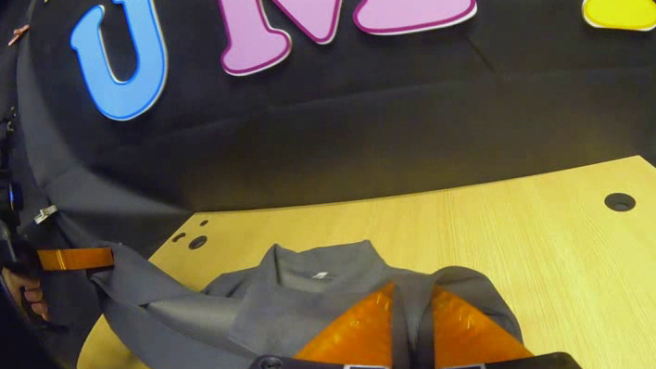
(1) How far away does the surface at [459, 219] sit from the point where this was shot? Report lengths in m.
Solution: 0.430m
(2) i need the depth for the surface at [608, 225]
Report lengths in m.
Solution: 0.275m
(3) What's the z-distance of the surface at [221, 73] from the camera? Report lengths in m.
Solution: 0.420m
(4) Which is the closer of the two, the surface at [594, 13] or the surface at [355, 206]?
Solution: The surface at [594, 13]
